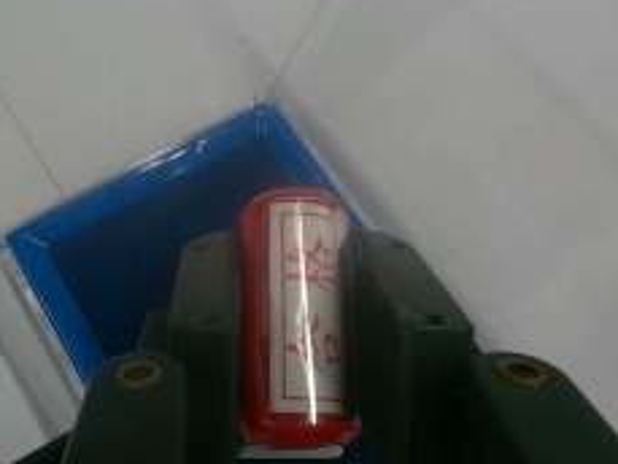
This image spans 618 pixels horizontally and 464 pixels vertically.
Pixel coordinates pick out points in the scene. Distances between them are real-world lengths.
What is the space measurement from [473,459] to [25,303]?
0.415ft

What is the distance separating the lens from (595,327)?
0.588ft

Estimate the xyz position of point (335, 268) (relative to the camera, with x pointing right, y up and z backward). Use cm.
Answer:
(0.4, -0.6, -9.4)

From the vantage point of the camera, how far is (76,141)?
0.173 metres

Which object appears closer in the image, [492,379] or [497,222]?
[492,379]

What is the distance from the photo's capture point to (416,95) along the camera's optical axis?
0.655ft

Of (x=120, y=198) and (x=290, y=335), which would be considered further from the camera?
(x=120, y=198)

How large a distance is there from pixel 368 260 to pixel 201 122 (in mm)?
108

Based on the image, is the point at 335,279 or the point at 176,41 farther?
the point at 176,41

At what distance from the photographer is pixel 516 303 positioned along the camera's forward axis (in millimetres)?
178

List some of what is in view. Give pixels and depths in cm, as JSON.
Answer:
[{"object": "blue ink pad box", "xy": [117, 249], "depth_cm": 14.7}, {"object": "red cylindrical stamp", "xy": [292, 316], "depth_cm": 8.9}]

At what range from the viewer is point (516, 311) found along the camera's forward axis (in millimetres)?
177

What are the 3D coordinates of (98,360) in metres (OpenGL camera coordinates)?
(-0.051, -0.031, -0.135)

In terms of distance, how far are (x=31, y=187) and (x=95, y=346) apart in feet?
0.192

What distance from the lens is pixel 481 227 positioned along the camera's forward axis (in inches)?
7.29

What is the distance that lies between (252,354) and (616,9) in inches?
8.32

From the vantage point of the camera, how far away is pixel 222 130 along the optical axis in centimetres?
16.4

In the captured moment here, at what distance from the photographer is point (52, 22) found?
0.615ft
